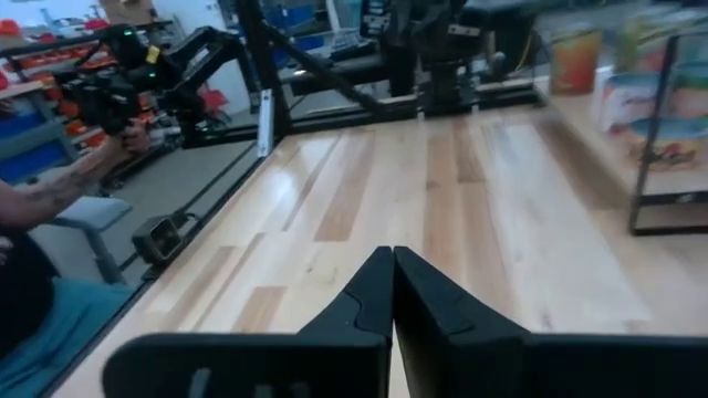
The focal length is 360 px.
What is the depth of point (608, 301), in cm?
29.3
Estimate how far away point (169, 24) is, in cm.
395.4
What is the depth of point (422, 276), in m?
0.082
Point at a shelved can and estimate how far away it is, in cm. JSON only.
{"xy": [576, 40], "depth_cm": 53.4}
